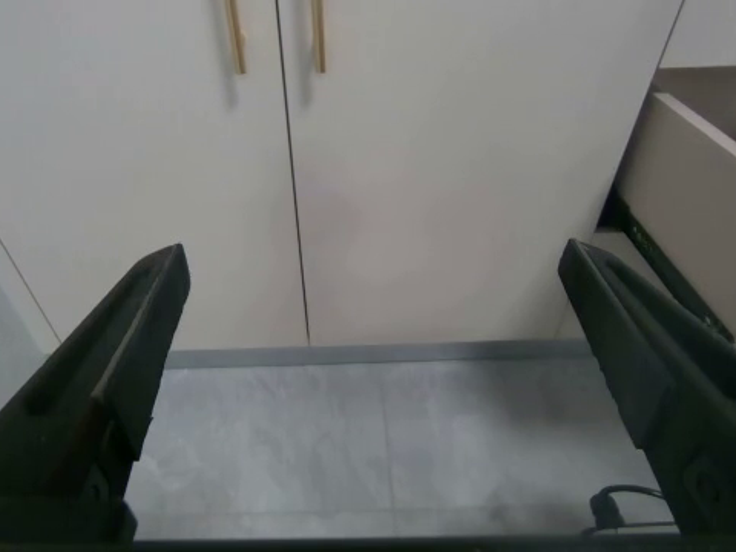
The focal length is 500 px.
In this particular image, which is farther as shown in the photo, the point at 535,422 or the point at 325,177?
the point at 535,422

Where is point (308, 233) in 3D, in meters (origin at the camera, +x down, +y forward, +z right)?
(-0.058, 0.670, -0.081)

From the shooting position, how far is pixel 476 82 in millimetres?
546

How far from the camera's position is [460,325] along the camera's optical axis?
0.830 metres

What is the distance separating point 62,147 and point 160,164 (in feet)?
0.358

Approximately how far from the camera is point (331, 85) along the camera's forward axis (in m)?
0.533

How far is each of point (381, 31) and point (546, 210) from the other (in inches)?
12.88

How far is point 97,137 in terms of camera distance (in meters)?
0.545

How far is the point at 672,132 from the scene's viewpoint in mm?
565

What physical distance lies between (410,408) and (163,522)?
0.435 metres

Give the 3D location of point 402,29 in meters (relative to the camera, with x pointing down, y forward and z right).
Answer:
(-0.247, 0.501, 0.034)

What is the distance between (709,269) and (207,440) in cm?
74.9

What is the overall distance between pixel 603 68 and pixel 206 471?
785 mm

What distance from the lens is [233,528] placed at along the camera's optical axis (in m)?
0.724

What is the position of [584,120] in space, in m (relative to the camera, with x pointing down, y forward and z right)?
(-0.181, 0.590, 0.251)

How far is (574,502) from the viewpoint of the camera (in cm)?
77.6

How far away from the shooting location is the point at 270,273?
2.337 ft

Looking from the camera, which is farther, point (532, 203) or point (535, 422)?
point (535, 422)

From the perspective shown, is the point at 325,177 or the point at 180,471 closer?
the point at 325,177

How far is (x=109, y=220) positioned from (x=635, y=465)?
2.880 ft

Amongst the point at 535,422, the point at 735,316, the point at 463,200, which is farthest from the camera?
the point at 535,422

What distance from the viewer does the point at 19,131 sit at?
0.531 m

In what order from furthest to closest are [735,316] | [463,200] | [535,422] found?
[535,422]
[463,200]
[735,316]
